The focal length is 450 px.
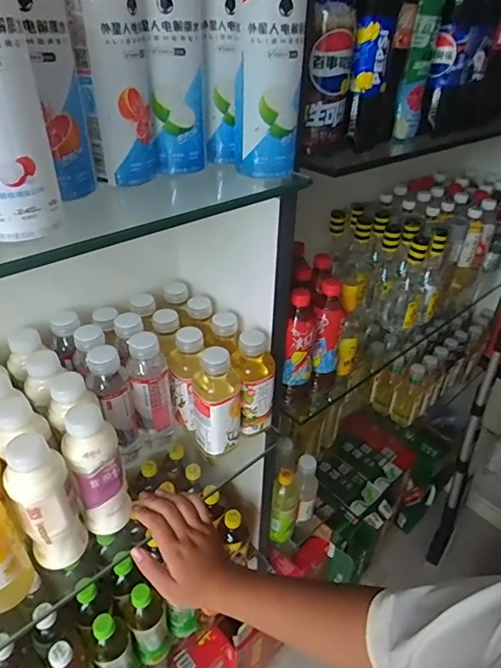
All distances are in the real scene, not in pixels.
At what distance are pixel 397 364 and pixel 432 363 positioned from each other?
0.324 feet

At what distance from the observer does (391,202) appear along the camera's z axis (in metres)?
1.104

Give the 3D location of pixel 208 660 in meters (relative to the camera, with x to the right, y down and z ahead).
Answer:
(-0.100, 0.773, 1.057)

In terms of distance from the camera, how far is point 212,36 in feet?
1.485

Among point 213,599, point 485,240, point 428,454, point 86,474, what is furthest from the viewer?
point 428,454

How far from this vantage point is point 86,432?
0.502 metres

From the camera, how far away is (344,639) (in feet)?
1.728

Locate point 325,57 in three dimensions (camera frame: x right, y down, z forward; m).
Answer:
(0.083, -0.303, 0.491)

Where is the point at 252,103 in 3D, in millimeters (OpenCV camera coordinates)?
(2, -229, 446)

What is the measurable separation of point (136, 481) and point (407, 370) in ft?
2.690

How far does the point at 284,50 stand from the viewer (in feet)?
1.371

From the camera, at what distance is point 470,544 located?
1813 mm

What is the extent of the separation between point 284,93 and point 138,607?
30.46 inches

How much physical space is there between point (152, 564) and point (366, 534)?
108.6 centimetres

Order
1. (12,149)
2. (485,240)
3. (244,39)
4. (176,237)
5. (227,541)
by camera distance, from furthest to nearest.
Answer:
(485,240) > (227,541) > (176,237) > (244,39) > (12,149)

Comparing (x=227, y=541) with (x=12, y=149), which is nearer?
(x=12, y=149)

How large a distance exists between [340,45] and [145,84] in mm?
224

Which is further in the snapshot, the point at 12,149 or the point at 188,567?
the point at 188,567

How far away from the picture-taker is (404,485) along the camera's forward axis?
1.644m

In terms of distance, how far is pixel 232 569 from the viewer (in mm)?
595

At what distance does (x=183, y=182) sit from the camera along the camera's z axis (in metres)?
0.512

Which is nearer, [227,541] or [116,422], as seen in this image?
[116,422]

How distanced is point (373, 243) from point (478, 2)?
0.484 metres
